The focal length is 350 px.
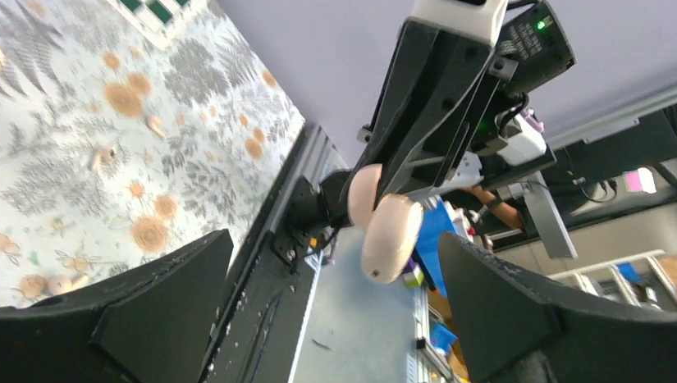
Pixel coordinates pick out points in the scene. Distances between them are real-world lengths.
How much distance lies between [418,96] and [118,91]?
385 mm

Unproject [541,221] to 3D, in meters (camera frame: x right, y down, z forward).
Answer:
(0.603, 0.090, 1.045)

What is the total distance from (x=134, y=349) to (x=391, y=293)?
81.8 cm

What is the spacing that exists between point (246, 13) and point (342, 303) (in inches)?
24.34

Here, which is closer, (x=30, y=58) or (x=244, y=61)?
(x=30, y=58)

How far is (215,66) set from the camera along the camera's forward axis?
0.61m

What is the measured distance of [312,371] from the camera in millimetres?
515

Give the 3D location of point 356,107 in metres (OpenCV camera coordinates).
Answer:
(0.042, -0.197, 0.832)

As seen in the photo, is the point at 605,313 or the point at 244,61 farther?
the point at 244,61

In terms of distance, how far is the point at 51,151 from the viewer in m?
0.34

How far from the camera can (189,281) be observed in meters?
0.11

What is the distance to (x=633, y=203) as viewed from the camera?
402.7 centimetres

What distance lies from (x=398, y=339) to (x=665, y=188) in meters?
4.87

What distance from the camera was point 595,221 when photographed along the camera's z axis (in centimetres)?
414.2

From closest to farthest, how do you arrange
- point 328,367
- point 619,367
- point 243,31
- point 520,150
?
point 619,367
point 520,150
point 328,367
point 243,31

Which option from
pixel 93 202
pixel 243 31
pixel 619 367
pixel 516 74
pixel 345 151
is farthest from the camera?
pixel 345 151

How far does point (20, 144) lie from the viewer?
31.7 centimetres

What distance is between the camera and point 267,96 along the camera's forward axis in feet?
2.35

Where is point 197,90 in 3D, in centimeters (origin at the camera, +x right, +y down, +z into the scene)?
(-22.0, -15.7, 54.7)

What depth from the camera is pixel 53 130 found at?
1.136 feet

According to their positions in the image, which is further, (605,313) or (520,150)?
(520,150)

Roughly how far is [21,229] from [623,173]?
113.5 centimetres

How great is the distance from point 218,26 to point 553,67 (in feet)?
1.97
